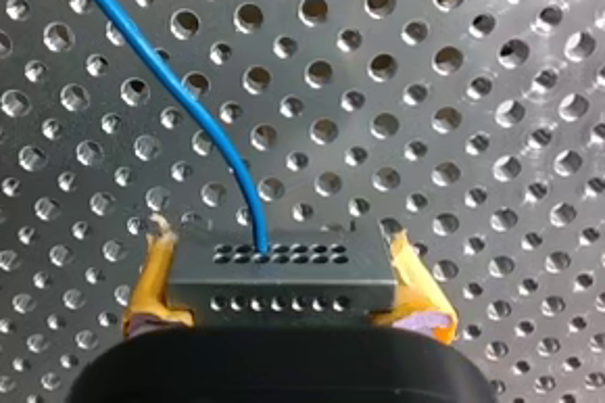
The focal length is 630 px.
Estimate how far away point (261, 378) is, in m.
0.075
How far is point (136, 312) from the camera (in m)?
0.115
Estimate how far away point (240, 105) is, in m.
0.206
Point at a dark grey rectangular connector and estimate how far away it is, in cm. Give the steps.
Position in the image: (322, 282)
Opposite edges: (170, 277), (393, 277)
Apparent size = 393 - 170 = 223 px
Real size ≈ 4.1 cm
Depth = focal length * real size / apparent size = 630 * 4.1 / 223 = 11.6 cm
